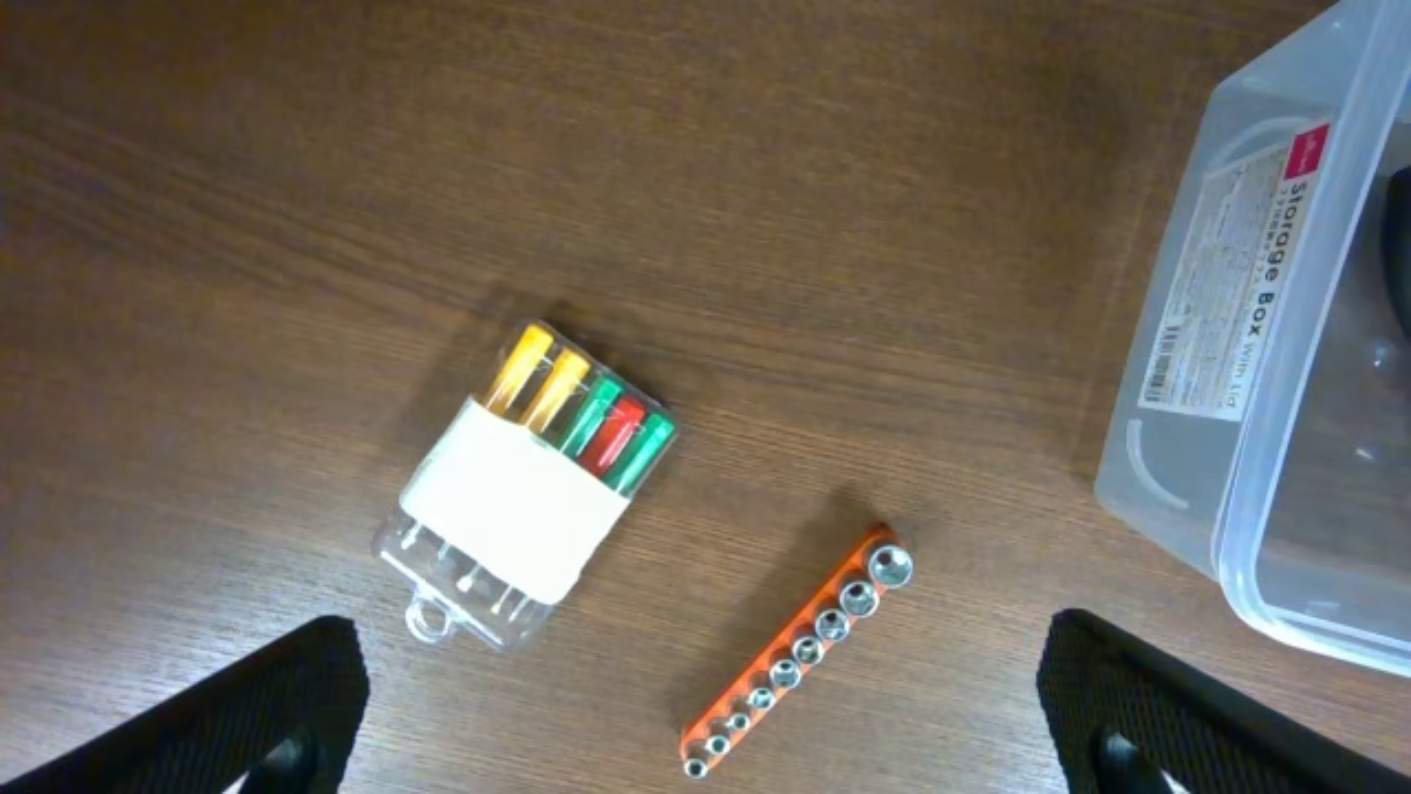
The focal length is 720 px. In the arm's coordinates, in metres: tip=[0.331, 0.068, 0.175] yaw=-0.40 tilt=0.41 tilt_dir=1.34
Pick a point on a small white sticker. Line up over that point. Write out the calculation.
Small white sticker: pixel (1257, 195)
Where the gripper would land: (741, 461)
Error right in the picture ≈ 0.146 m
Error up in the picture ≈ 0.086 m
Picture right, in the arm's axes = (cos(yaw), sin(yaw)) = (cos(-0.40), sin(-0.40)) = (0.921, -0.389)
Picture up, in the arm's axes = (-sin(yaw), cos(yaw)) = (0.389, 0.921)
Move = error right * picture right + error up * picture up = 0.146 * (0.921, -0.389) + 0.086 * (0.389, 0.921) = (0.168, 0.022) m
New position = tip + move = (0.331, 0.068) + (0.168, 0.022) = (0.499, 0.090) m
Length of the move = sqrt(0.168^2 + 0.022^2) = 0.169 m
Lined up before the move (within 0.02 m)? 0.169 >= 0.02, so no
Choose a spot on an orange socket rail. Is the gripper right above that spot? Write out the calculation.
Orange socket rail: pixel (878, 537)
Where the gripper would land: (741, 461)
Error right in the picture ≈ 0.052 m
Error up in the picture ≈ -0.027 m
Picture right, in the arm's axes = (cos(yaw), sin(yaw)) = (cos(-0.40), sin(-0.40)) = (0.921, -0.389)
Picture up, in the arm's axes = (-sin(yaw), cos(yaw)) = (0.389, 0.921)
Move = error right * picture right + error up * picture up = 0.052 * (0.921, -0.389) + (-0.027) * (0.389, 0.921) = (0.037, -0.045) m
New position = tip + move = (0.331, 0.068) + (0.037, -0.045) = (0.368, 0.023) m
Length of the move = sqrt(0.037^2 + (-0.045)^2) = 0.058 m
Lined up (within 0.02 m)? 0.058 >= 0.02, so no
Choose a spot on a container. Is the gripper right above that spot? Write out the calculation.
Container: pixel (1257, 455)
Where the gripper would land: (741, 461)
Error right in the picture ≈ 0.128 m
Error up in the picture ≈ 0.016 m
Picture right, in the arm's axes = (cos(yaw), sin(yaw)) = (cos(-0.40), sin(-0.40)) = (0.921, -0.389)
Picture up, in the arm's axes = (-sin(yaw), cos(yaw)) = (0.389, 0.921)
Move = error right * picture right + error up * picture up = 0.128 * (0.921, -0.389) + 0.016 * (0.389, 0.921) = (0.124, -0.035) m
New position = tip + move = (0.331, 0.068) + (0.124, -0.035) = (0.455, 0.033) m
Length of the move = sqrt(0.124^2 + (-0.035)^2) = 0.129 m
Lined up (within 0.02 m)? 0.129 >= 0.02, so no
